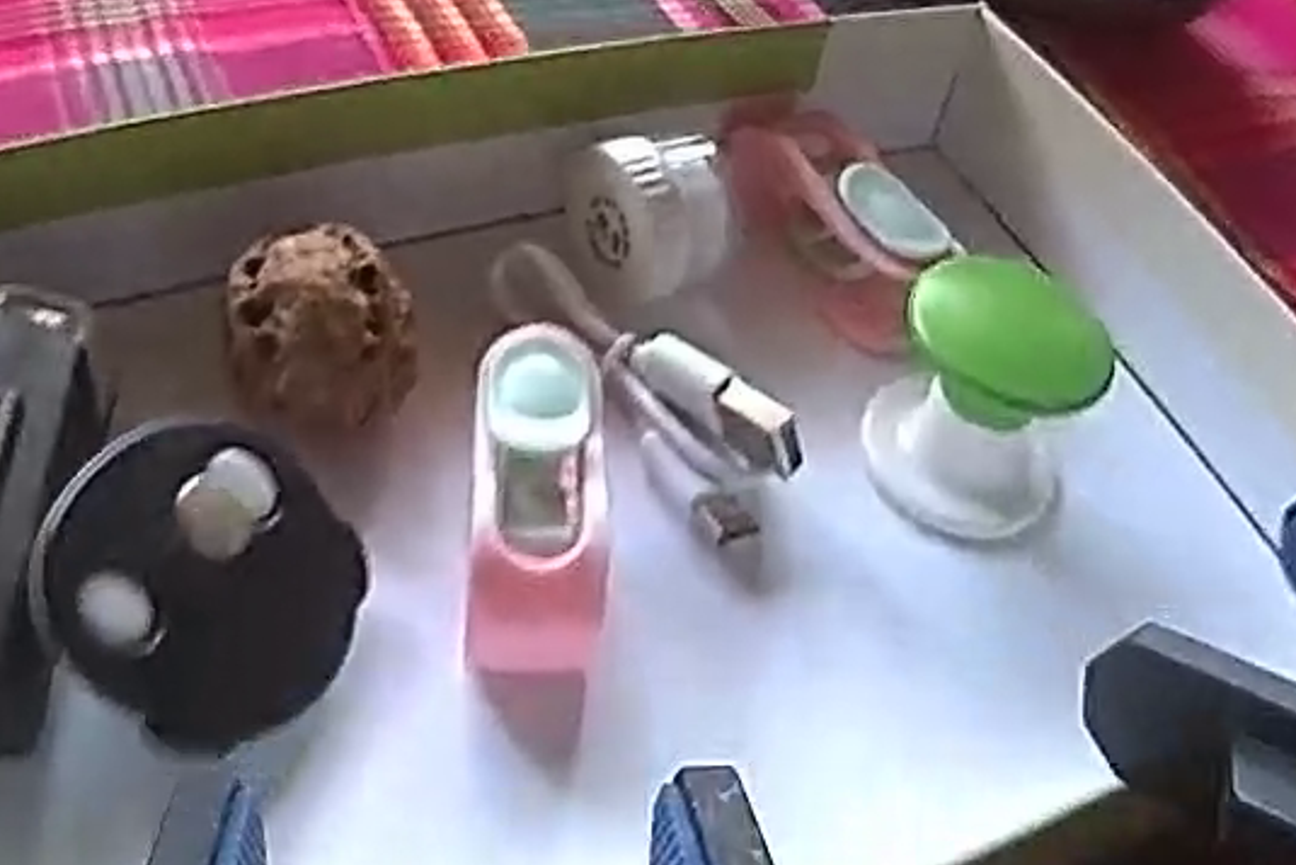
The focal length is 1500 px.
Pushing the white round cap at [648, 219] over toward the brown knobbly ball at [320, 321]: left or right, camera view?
left

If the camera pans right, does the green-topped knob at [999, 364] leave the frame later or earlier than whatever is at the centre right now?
later

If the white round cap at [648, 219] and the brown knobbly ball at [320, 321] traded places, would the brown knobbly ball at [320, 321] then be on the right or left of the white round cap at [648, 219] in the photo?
right

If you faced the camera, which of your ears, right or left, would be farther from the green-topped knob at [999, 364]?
right

